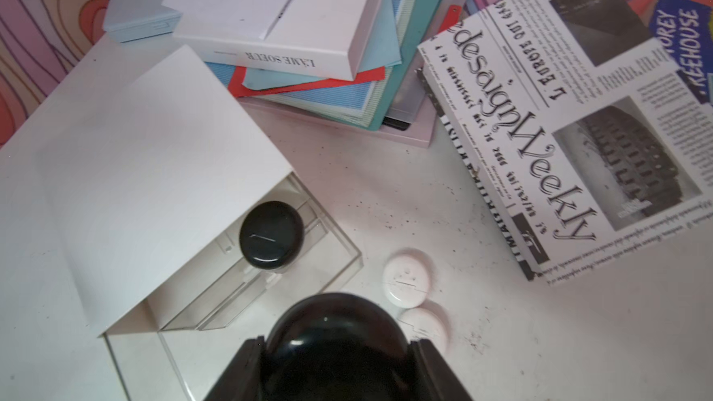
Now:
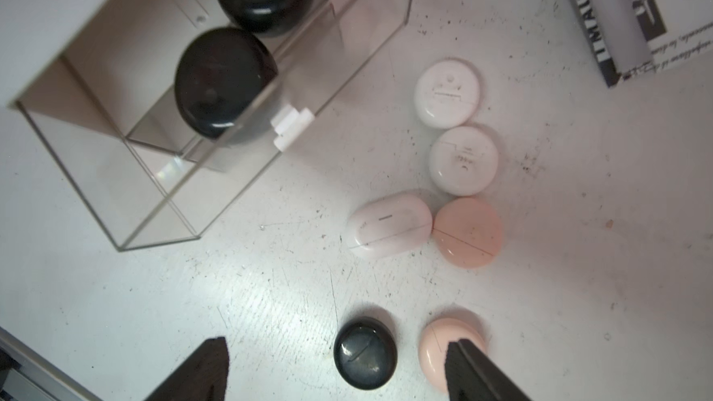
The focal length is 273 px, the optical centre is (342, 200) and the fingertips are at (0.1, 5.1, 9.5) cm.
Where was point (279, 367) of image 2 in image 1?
out of view
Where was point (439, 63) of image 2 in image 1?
[399, 257]
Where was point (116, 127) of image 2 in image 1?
[156, 325]
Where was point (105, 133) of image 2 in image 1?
[148, 331]
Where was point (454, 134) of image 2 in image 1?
[411, 316]
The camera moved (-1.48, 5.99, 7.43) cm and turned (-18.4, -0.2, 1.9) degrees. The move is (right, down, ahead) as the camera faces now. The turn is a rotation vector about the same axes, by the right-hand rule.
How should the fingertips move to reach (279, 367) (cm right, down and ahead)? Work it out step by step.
Match in image 1: out of view, so can't triangulate
Depth: about 23.3 cm
Right of the camera: about -5.4 cm
Down from the camera: about 13.3 cm
From the fingertips = (right, down, depth) - fingertips = (-5.4, 13.3, 23.3) - (0.1, 5.1, 9.5) = (-5.5, 8.2, 13.8) cm
Between the fingers? no
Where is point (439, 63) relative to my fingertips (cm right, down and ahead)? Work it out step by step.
Match in image 1: (399, 257)
Lens distortion: small, but non-square pixels can throw off triangulation
Depth: about 21.0 cm
Right of the camera: about 7.4 cm
Down from the camera: about -9.8 cm
From the fingertips = (right, down, depth) - fingertips = (7.4, -9.8, 21.0) - (0.1, 5.1, 9.5) = (7.3, -14.9, 11.5) cm
Between the fingers? no
